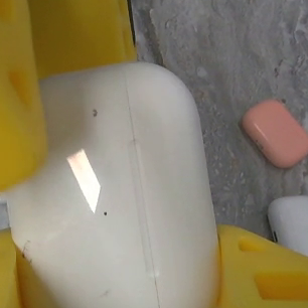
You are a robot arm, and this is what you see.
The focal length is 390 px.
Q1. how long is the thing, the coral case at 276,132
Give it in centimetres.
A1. 6.1 cm

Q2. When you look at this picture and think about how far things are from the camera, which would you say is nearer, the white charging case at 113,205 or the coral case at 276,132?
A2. the white charging case

